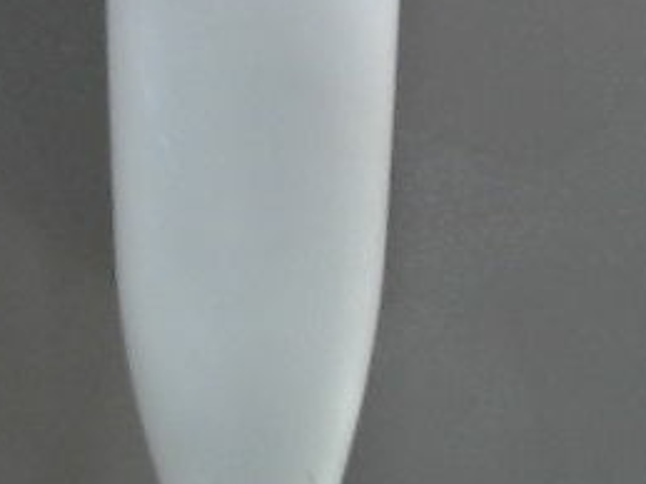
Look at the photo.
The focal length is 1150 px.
The surface at (577, 320) and the surface at (240, 318): which of them is farther from the lens? Reply in plain English.
Answer:
The surface at (577, 320) sits farther back.
How far does the camera sit from the surface at (315, 243)? (Unit: millimeters) No need to be exact. Reply in plain English.
Answer:
Estimated at 161 millimeters.
Along the viewing direction, how far away is the surface at (233, 315)? (Unit: millimeters) No need to be exact. Reply in plain English.
Answer:
Roughly 161 millimeters from the viewpoint.
